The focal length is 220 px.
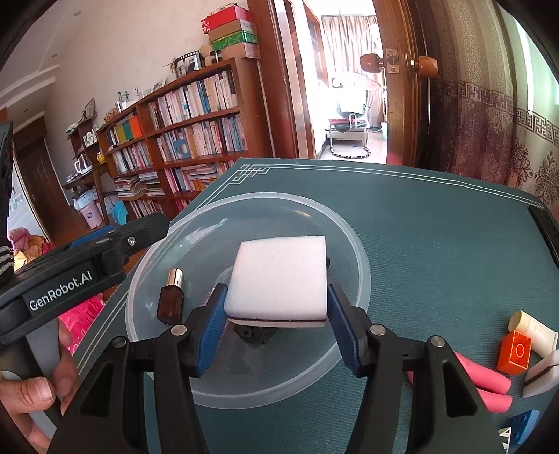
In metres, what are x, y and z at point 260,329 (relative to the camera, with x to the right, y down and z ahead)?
(-0.012, 0.073, 0.150)

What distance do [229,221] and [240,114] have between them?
2.822ft

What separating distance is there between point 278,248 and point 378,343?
2.93 inches

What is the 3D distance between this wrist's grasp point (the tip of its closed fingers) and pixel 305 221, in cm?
10.8

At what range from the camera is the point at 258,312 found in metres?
0.100

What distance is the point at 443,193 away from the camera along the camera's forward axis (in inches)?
10.38

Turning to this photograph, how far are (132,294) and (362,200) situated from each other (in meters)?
0.304

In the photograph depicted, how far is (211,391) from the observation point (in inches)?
4.05

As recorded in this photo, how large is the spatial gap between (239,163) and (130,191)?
5.373ft

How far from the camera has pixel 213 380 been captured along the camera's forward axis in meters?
0.131

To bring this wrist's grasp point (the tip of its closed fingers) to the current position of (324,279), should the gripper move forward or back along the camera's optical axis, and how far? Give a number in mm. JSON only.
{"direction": "back", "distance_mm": 24}

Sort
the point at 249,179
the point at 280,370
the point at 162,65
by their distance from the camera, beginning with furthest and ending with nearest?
the point at 162,65
the point at 249,179
the point at 280,370

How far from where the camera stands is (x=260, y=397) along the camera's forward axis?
96 mm

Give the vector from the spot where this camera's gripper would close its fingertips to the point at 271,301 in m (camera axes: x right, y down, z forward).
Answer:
(-0.003, -0.003, -0.027)

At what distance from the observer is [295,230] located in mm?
229

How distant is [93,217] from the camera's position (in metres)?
2.024

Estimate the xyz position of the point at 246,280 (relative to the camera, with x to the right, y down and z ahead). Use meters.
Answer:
(-0.016, 0.025, 0.112)

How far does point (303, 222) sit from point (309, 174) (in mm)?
174

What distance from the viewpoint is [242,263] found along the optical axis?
0.119 meters

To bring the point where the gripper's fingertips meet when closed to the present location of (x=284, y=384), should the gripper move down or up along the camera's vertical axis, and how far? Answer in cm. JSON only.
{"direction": "down", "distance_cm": 5.1}

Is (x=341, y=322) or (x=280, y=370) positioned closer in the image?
(x=341, y=322)

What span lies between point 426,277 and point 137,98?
6.406 feet

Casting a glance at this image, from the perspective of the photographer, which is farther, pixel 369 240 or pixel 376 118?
pixel 376 118

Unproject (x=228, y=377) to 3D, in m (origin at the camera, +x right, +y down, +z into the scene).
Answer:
(-0.036, 0.111, 0.134)

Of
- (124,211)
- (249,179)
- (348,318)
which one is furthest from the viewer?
(124,211)

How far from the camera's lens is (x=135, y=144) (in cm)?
133.4

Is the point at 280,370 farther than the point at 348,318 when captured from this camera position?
Yes
